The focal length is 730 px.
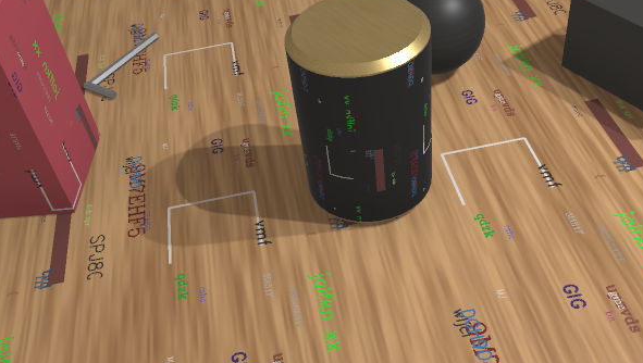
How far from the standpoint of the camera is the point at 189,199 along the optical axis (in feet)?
1.485

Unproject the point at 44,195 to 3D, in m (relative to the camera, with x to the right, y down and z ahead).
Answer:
(-0.168, 0.008, 0.444)

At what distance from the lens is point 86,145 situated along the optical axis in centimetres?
48.1

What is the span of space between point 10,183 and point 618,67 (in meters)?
0.381

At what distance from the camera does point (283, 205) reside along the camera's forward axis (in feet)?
1.442

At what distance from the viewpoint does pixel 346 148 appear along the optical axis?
379mm

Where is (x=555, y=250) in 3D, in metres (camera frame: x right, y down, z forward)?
(0.125, 0.037, 0.393)

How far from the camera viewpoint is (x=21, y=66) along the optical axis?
1.314 ft

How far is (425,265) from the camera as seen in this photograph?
39.5 centimetres

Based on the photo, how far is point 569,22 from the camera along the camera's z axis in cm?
48.3

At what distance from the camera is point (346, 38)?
1.190 ft

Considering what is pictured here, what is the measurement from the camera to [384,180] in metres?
0.395

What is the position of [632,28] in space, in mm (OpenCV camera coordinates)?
(186, -91, 443)
